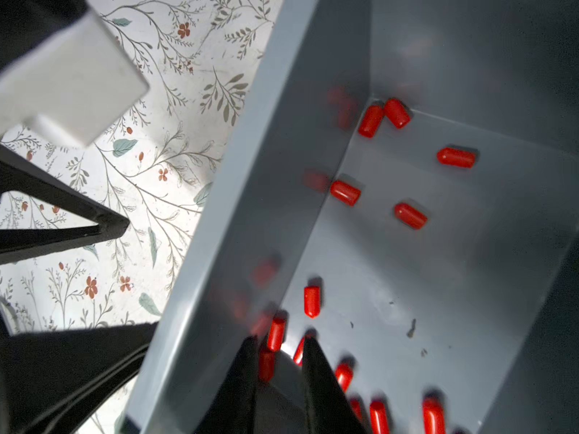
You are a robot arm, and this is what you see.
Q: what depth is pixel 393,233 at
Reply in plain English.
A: The depth is 0.157 m.
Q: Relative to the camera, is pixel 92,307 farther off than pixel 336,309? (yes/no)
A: Yes
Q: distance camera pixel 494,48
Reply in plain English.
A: The depth is 0.102 m.
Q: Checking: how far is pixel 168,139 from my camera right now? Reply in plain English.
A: It's roughly 0.217 m from the lens.
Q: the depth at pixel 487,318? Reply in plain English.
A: Maybe 0.140 m.
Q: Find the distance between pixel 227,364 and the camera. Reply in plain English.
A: Depth: 0.112 m.
